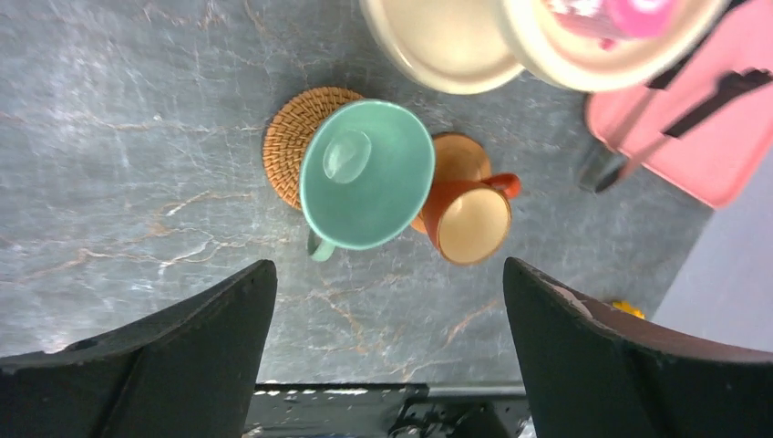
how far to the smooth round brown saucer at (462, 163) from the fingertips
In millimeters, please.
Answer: 208 mm
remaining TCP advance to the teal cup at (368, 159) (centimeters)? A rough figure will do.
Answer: 14 cm
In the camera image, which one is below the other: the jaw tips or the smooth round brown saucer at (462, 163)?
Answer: the jaw tips
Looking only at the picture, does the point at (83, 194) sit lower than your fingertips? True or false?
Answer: false
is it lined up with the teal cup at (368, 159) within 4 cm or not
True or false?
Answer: false
